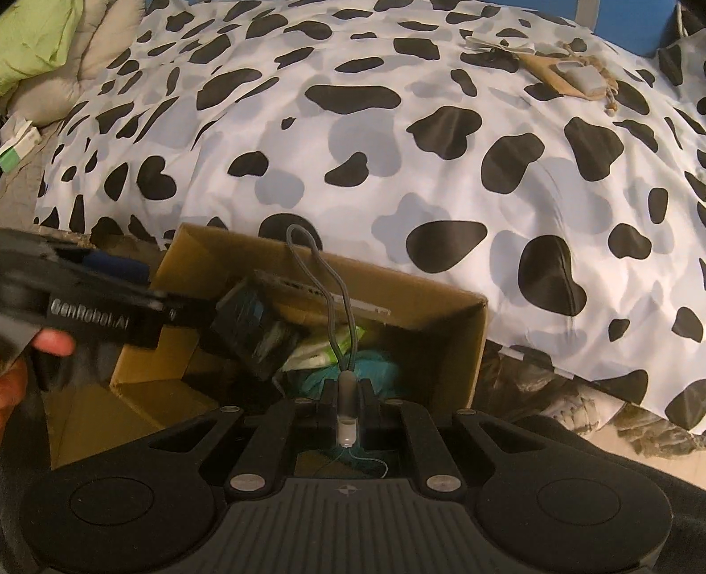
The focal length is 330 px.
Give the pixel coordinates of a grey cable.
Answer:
(306, 252)

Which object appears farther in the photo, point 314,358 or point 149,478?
point 314,358

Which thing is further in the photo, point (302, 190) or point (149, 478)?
point (302, 190)

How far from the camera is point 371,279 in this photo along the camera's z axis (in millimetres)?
234

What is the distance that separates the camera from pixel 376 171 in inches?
11.05

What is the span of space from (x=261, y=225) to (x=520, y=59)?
384 mm

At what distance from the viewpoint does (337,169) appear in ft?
0.947

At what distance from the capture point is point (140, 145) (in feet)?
1.138

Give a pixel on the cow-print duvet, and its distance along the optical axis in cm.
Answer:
(396, 131), 28.8 cm

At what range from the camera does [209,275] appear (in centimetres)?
31.1

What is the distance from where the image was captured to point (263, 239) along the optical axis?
246 millimetres

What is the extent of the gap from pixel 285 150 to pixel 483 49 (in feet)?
1.036

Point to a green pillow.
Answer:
[30,38]

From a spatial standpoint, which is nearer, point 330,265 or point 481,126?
point 330,265

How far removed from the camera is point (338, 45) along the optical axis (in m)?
0.382

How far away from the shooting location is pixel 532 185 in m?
0.247

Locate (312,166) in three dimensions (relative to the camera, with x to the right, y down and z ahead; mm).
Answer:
(-37, -111, 293)

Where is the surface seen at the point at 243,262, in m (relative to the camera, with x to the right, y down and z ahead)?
(-0.100, -0.023, 0.295)

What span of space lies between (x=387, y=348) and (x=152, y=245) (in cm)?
40.0

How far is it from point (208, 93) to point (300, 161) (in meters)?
0.209

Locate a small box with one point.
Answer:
(17, 145)
